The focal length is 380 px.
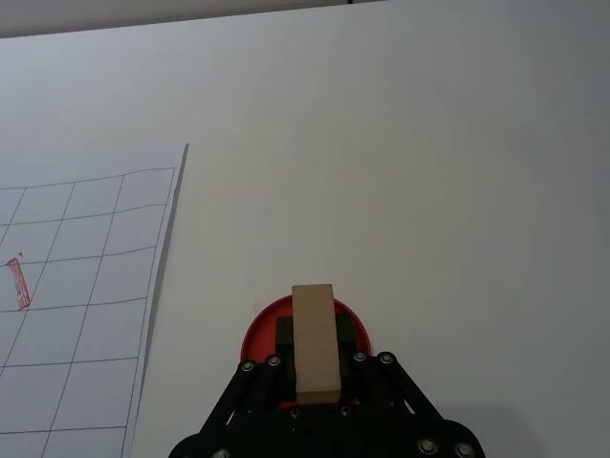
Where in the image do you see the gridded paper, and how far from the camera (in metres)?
[75, 286], 0.226 metres

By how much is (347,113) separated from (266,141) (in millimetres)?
62

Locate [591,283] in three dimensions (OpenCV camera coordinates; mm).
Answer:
(147, 28, 193)

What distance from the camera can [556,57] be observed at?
27.3cm

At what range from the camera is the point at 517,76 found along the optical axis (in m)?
0.269

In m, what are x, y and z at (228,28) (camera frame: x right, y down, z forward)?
(-0.071, -0.185, 0.344)

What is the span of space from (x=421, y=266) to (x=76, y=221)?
0.224 meters

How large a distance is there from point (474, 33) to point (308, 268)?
0.768 feet

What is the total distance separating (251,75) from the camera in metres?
0.306

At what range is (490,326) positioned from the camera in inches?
7.38

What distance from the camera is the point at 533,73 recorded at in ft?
0.883

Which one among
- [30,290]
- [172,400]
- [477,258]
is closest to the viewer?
[172,400]

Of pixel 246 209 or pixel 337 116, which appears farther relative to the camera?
pixel 337 116

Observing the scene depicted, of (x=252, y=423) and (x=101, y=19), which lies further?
(x=101, y=19)

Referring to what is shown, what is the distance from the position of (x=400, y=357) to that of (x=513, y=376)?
0.170 ft

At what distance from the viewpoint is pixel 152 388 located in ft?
0.624

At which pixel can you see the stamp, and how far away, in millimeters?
(315, 340), 151 millimeters

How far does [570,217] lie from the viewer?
0.213 metres

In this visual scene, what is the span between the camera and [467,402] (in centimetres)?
17.0
